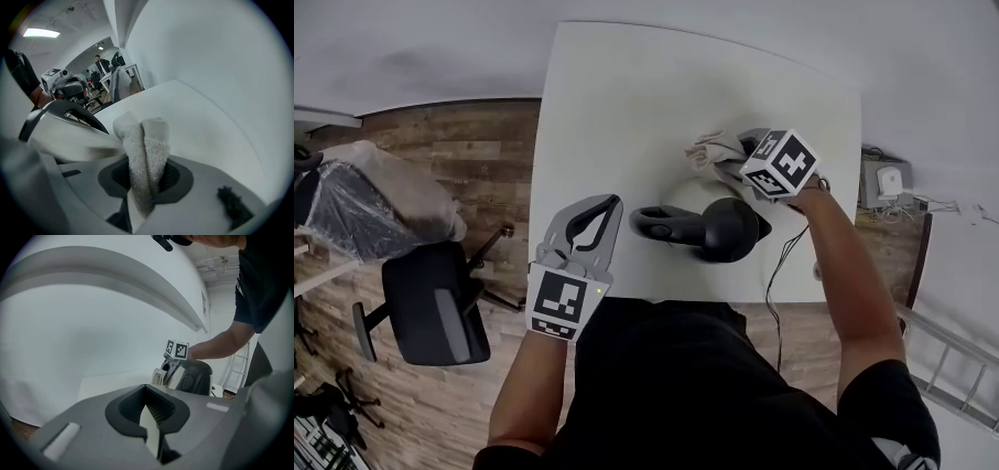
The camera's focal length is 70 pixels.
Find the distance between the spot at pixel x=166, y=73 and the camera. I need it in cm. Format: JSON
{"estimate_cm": 46.5}
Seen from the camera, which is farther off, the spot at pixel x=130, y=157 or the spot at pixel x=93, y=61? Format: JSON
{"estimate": "spot at pixel x=93, y=61"}
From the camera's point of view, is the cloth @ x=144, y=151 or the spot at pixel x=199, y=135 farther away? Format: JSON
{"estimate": "spot at pixel x=199, y=135"}
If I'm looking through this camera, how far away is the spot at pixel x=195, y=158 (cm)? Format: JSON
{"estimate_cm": 13.3}
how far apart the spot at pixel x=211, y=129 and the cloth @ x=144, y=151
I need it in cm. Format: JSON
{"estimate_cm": 20.8}
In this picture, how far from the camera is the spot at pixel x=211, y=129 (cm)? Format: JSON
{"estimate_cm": 15.7}
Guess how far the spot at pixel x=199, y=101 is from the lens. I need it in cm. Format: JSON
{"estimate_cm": 22.7}
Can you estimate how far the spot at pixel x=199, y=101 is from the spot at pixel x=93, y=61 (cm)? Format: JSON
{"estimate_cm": 561.9}
